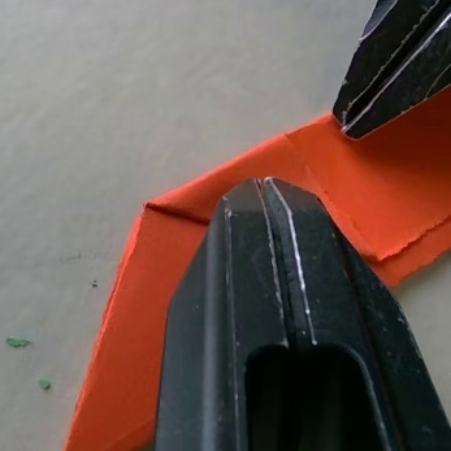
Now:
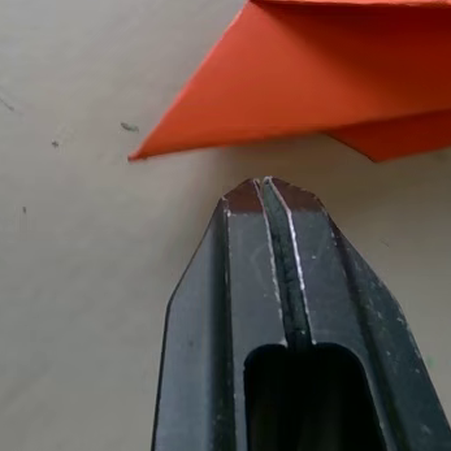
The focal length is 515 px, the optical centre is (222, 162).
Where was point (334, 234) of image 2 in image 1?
on the gripper
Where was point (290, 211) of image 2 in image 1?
on the gripper
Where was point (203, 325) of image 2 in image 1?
on the gripper
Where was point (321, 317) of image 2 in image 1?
on the gripper
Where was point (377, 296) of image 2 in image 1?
on the gripper
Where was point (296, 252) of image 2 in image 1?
on the gripper
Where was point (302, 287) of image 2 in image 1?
on the gripper
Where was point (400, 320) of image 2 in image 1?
on the gripper
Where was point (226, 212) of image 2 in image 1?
on the gripper
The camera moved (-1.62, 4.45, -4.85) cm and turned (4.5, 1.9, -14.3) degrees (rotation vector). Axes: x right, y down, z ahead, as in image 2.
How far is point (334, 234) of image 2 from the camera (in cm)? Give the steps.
In image 1: it moves with the camera, so can't triangulate
Depth ≈ 7.2 cm
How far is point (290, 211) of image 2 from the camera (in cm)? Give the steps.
In image 1: it moves with the camera, so can't triangulate
Depth ≈ 7.5 cm
